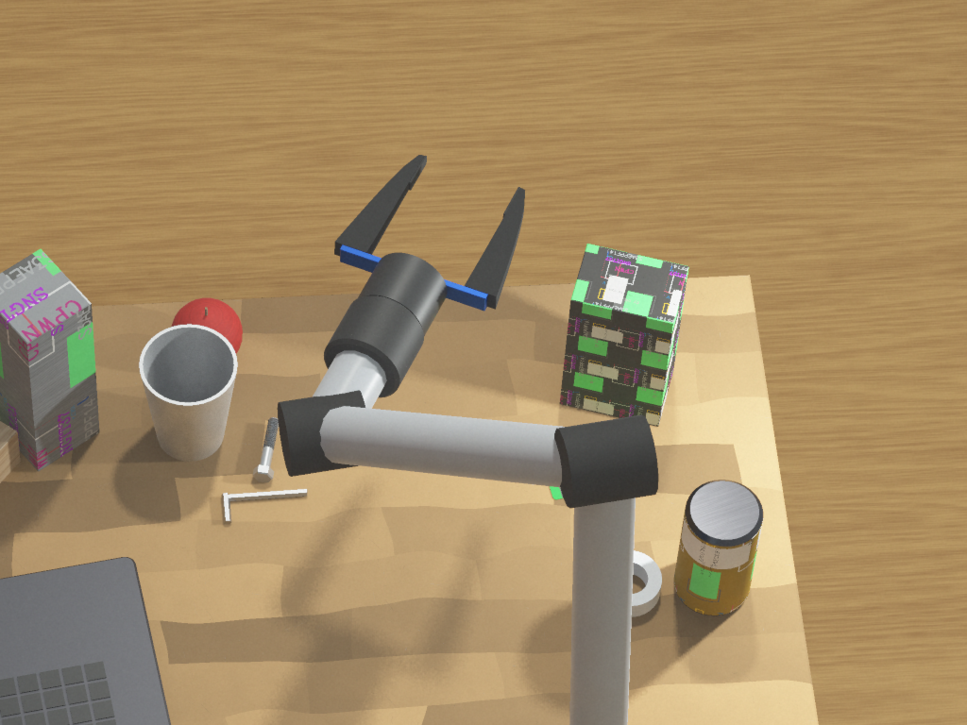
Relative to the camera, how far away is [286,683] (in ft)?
11.279

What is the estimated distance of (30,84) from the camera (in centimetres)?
496.2

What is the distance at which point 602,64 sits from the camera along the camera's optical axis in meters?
5.018

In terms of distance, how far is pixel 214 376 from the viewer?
11.629 feet

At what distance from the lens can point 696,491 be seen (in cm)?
342.0

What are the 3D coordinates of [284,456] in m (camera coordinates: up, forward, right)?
(-0.074, 3.206, -0.157)

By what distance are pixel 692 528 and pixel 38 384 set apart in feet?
1.854

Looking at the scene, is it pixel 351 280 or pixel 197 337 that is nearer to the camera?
pixel 197 337

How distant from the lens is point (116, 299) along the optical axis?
188.55 inches

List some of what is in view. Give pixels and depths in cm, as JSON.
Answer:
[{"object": "cup", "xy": [189, 389], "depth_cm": 357.0}, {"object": "hex key", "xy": [255, 496], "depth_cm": 353.4}]

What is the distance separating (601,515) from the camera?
117.50 inches

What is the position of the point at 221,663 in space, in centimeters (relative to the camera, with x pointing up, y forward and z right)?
(-25.5, 344.6, -22.2)

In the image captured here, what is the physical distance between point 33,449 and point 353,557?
0.960 feet

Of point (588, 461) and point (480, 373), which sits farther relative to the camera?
point (480, 373)

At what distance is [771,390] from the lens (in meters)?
4.757

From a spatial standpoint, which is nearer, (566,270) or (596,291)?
(596,291)

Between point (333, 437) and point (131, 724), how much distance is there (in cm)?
38.7

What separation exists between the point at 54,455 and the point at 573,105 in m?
1.567
